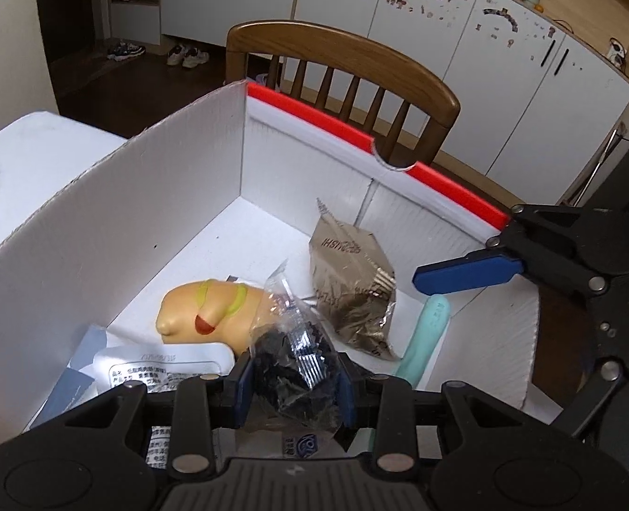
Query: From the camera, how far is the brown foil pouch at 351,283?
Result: 18.6 cm from the camera.
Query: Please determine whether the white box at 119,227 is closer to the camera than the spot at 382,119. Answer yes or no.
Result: Yes
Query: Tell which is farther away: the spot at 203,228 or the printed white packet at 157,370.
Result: The farther one is the spot at 203,228.
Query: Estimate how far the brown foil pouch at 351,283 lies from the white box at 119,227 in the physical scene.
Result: I get 13.1 cm.
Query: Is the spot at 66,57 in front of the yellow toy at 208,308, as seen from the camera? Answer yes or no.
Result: No
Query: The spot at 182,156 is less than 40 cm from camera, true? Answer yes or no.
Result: Yes
